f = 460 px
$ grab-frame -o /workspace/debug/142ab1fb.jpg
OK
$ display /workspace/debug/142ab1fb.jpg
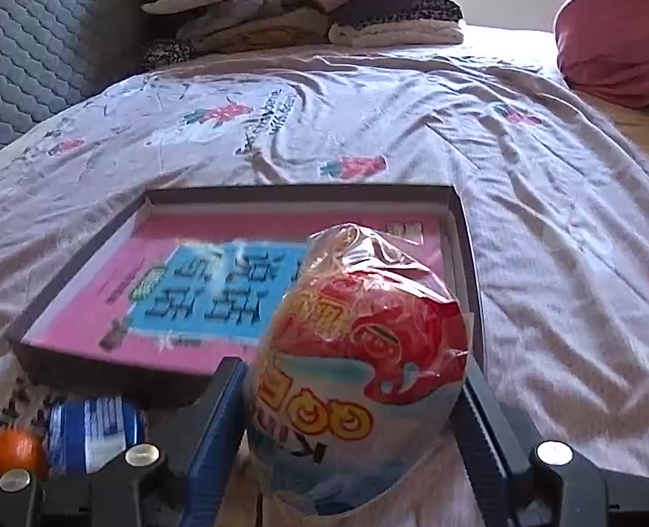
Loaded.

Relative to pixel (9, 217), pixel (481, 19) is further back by 196.0 cm.
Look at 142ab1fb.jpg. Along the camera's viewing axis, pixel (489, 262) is 33.2 cm out.
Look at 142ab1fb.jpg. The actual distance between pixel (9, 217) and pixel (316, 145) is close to 40.5 cm.
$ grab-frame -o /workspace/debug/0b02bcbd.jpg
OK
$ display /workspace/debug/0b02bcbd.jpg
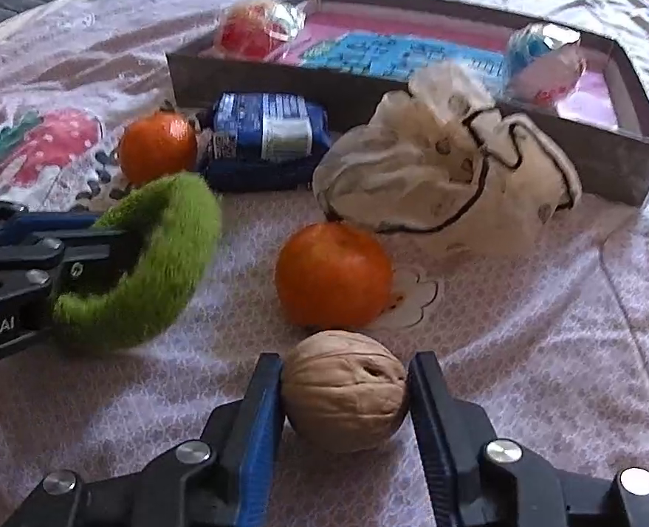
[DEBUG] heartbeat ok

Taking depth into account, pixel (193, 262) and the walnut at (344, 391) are 6.6 cm apart.
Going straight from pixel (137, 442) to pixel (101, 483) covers 5.5 cm.
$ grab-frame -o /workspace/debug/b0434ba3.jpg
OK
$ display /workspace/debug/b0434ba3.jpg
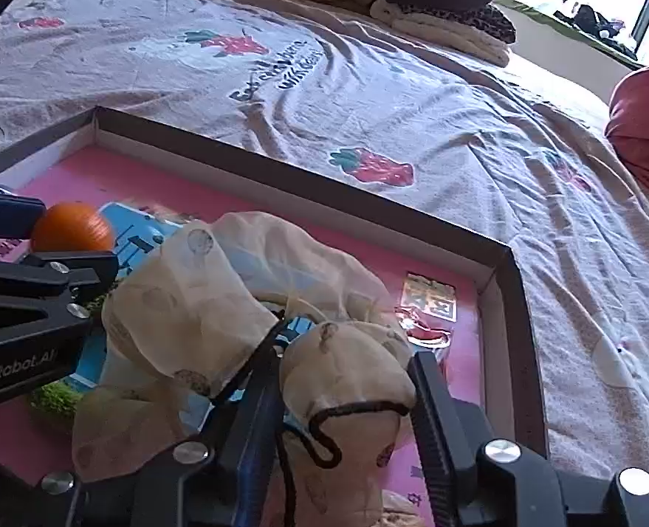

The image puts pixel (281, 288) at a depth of 10.8 cm.
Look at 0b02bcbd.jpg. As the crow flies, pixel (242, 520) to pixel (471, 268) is 12.9 cm.
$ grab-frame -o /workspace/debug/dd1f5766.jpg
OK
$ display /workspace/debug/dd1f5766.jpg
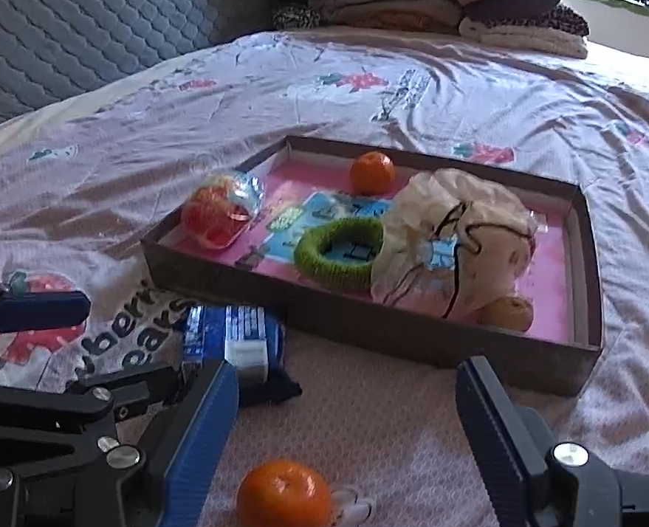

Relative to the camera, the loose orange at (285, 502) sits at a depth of 16.2 cm.
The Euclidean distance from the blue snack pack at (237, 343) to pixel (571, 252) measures 26.0 cm.
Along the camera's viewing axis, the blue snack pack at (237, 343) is 22.9 cm out.
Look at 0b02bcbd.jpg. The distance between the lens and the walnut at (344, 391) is 10.2 cm.
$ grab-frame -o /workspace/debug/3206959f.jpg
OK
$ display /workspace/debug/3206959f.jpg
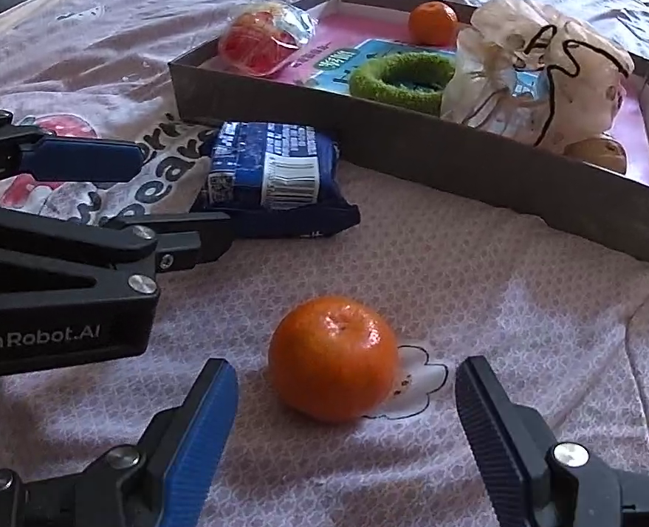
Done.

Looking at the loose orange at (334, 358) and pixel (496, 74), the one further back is pixel (496, 74).
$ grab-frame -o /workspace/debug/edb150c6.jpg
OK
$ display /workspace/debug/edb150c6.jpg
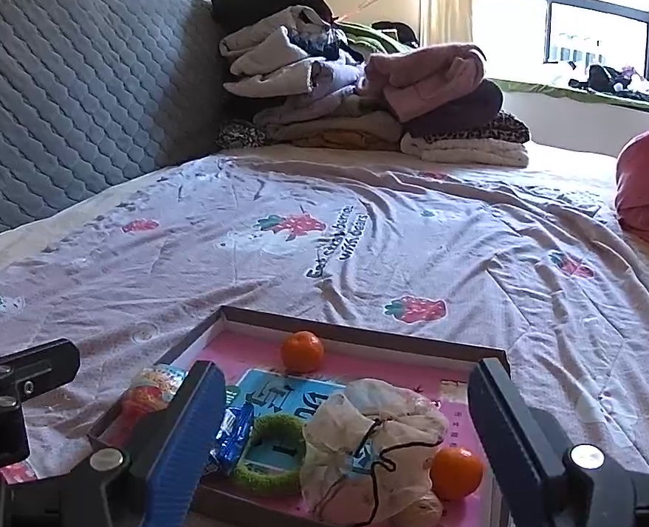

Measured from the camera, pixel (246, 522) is 26.0 cm away.
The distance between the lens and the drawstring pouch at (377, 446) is 24.4 cm.
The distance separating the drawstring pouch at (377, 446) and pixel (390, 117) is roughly 124.9 cm.
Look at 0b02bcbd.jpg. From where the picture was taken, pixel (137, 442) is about 12.2 cm away.
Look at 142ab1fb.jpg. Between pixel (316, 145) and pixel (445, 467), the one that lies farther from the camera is pixel (316, 145).
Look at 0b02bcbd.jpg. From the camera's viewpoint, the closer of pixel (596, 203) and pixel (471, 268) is pixel (471, 268).
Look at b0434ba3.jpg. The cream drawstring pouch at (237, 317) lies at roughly 9.6 cm from the camera.
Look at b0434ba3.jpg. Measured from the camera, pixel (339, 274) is 11.4 cm away.
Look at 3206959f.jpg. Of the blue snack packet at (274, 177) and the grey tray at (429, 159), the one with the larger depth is the grey tray.
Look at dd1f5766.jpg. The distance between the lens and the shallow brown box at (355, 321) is 25.3 cm.
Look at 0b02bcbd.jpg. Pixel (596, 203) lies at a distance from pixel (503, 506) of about 17.8 cm.
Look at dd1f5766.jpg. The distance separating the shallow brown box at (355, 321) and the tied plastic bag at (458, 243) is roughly 7.1 cm.
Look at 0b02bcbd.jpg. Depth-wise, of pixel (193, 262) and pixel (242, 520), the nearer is pixel (242, 520).
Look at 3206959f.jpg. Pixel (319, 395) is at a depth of 12.4 cm.
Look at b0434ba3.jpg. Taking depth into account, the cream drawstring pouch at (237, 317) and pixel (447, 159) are 36.7 cm apart.
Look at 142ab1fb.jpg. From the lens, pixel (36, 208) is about 48.2 cm away.
